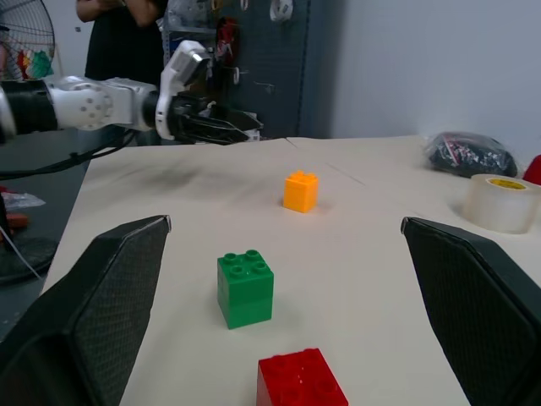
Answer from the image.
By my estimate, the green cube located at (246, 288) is 216 mm from the camera.
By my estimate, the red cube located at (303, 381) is 145 mm from the camera.
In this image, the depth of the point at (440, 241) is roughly 82 mm.
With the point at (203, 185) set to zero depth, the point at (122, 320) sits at -397 mm.
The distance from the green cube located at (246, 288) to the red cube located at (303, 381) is 80 mm.
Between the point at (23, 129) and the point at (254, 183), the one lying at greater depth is the point at (254, 183).
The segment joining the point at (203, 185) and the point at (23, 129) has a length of 213 mm.
